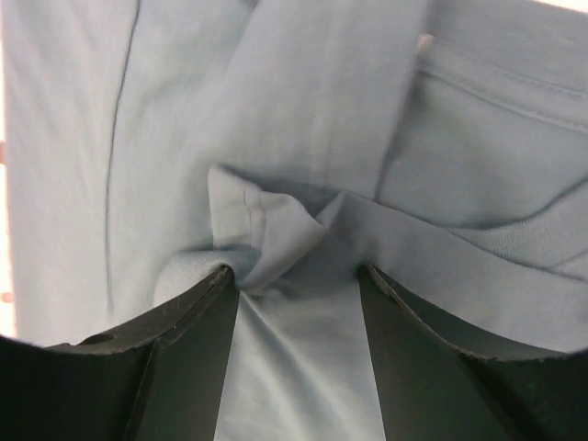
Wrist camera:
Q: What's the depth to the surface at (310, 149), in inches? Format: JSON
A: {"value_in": 5.3}
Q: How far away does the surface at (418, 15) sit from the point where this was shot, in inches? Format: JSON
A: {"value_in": 4.4}
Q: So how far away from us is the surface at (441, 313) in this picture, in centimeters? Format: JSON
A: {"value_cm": 9.1}
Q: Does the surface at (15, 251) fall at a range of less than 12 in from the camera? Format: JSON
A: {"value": true}
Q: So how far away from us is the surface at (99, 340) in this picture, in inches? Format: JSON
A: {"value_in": 2.8}
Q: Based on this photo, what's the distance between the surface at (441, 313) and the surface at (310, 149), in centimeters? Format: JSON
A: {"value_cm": 7.4}
